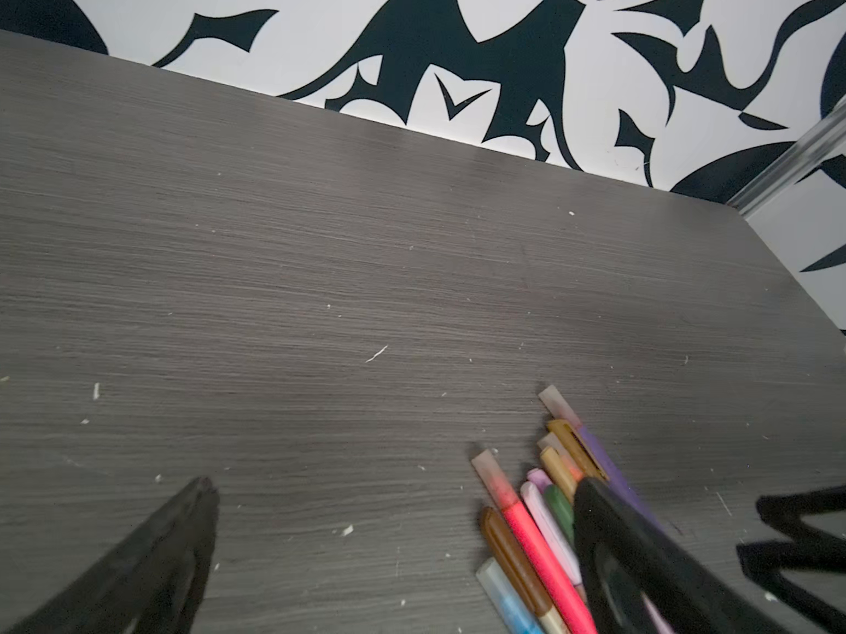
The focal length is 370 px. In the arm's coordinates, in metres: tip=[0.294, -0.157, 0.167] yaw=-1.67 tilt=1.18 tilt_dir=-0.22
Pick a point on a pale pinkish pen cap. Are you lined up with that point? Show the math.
Pale pinkish pen cap: at (484, 464)
Spot straight below the gripper: (313, 568)
Error right in the picture ≈ 0.115 m
Error up in the picture ≈ 0.058 m
Picture right, in the arm's axes = (cos(yaw), sin(yaw)) = (cos(-1.67), sin(-1.67)) = (-0.099, -0.995)
Picture up, in the arm's axes = (-sin(yaw), cos(yaw)) = (0.995, -0.099)
Move = error right × picture right + error up × picture up = 0.115 × (-0.099, -0.995) + 0.058 × (0.995, -0.099) = (0.046, -0.120) m
New position = tip + move = (0.294, -0.157) + (0.046, -0.120) = (0.340, -0.277) m
Distance to move = √(0.046² + (-0.120)²) = 0.129 m
Lined up (within 0.02 m)? 0.129 ≥ 0.02, so no
